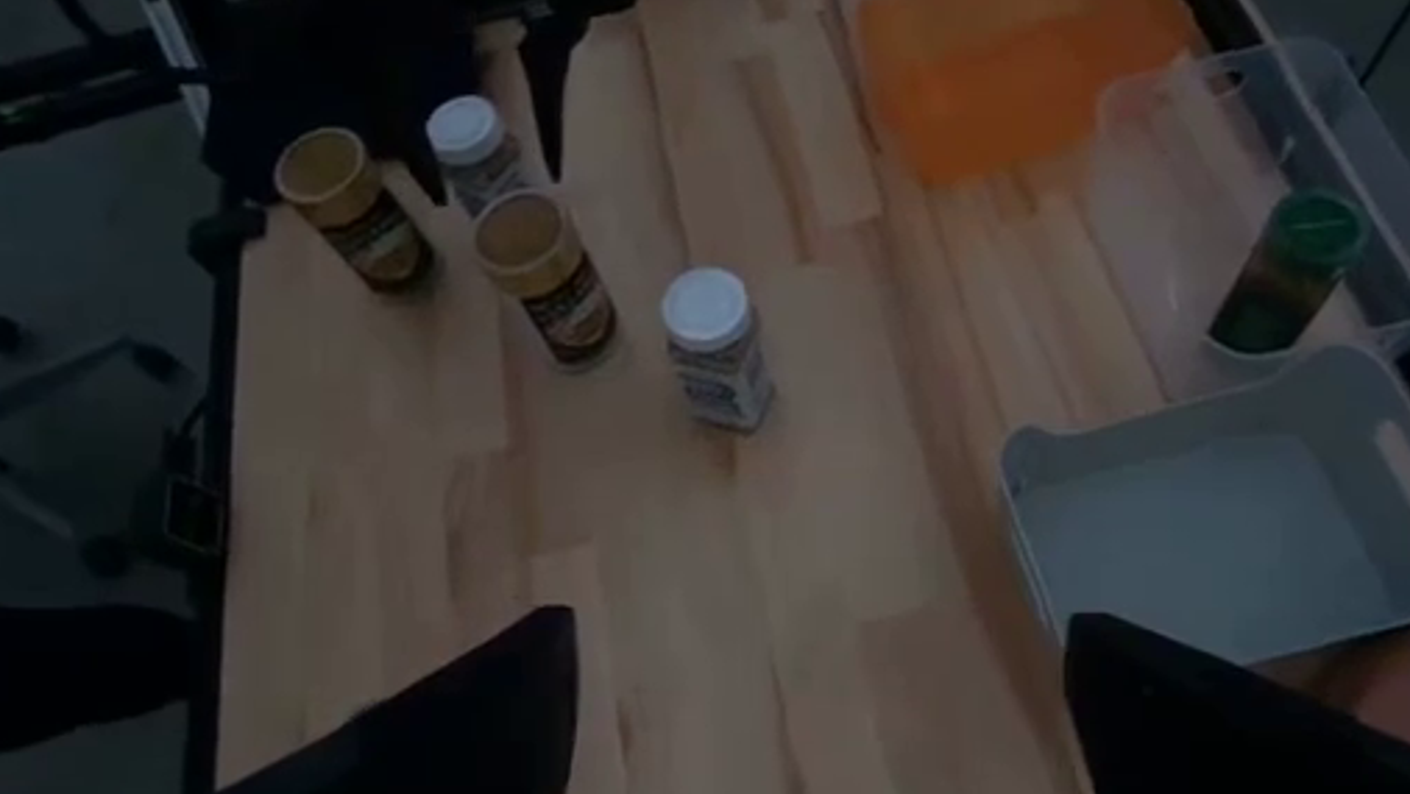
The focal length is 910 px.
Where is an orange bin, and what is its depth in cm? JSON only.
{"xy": [996, 57], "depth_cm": 65.0}
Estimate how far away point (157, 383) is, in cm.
176.0
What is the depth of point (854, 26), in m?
0.687
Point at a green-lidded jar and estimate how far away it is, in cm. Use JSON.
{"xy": [1311, 246], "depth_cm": 43.8}
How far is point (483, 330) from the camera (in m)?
0.623
